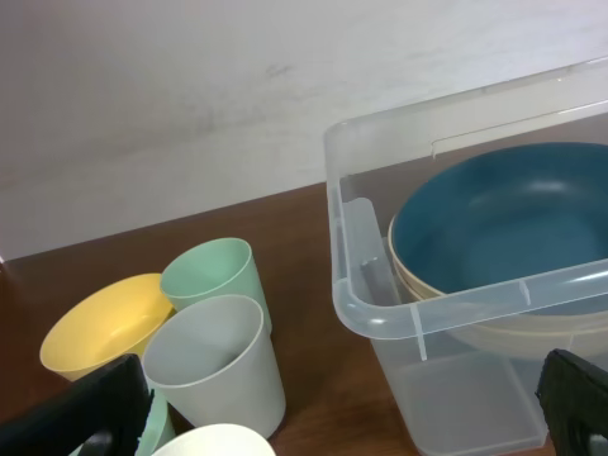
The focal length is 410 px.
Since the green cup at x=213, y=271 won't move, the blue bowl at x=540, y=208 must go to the left in the image to meet it.
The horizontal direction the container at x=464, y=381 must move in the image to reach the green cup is left.
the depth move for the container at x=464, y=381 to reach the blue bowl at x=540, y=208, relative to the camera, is farther
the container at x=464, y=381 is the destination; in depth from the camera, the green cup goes closer
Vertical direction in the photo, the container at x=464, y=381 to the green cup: up.
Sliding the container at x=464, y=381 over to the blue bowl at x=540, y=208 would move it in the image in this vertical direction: up.
